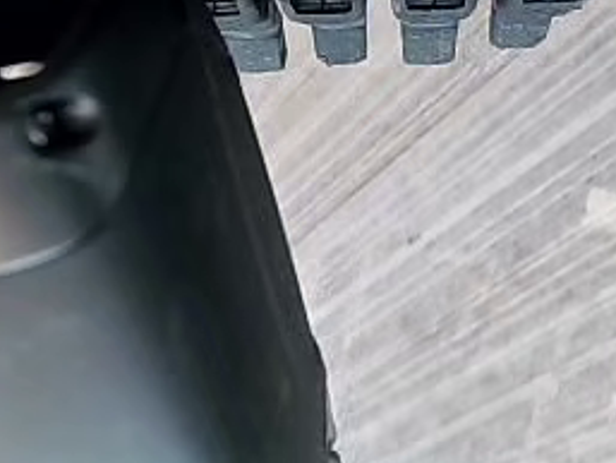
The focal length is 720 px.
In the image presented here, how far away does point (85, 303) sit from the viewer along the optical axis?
0.181 ft

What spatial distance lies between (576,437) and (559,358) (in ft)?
0.304

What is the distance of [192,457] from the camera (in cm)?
6.6

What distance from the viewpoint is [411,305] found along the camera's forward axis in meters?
0.769

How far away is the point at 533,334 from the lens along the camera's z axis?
2.334 feet

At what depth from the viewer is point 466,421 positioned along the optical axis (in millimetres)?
796

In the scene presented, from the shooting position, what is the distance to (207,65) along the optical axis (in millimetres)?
66

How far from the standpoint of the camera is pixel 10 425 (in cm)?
5.9

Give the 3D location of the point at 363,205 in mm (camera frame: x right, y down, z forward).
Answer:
(58, -27, 747)

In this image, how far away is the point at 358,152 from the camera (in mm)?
724

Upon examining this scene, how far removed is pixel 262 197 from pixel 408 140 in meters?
0.628

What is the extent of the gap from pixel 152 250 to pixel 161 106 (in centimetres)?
1.1

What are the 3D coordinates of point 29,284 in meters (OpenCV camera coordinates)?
(-0.019, 0.004, 0.053)

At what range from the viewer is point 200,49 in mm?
65

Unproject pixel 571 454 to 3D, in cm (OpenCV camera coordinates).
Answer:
(27.5, 23.1, 74.7)
